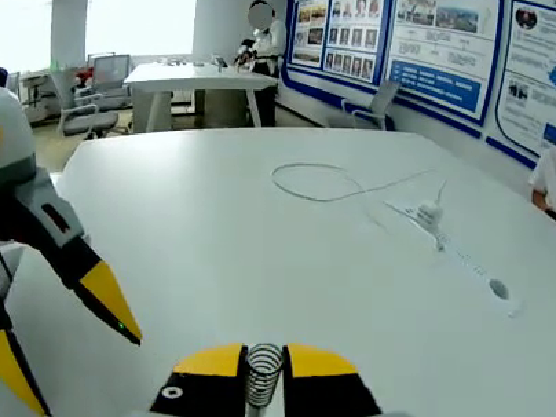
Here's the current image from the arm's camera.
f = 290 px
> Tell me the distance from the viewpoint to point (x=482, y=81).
1.62 m.
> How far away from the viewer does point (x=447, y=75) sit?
The camera is 1.90 m from point (x=447, y=75).
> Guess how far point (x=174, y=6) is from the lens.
Its depth is about 3.36 m.
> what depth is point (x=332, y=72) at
Approximately 3.34 m.
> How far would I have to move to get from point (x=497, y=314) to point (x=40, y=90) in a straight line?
Around 5.15 m, point to point.
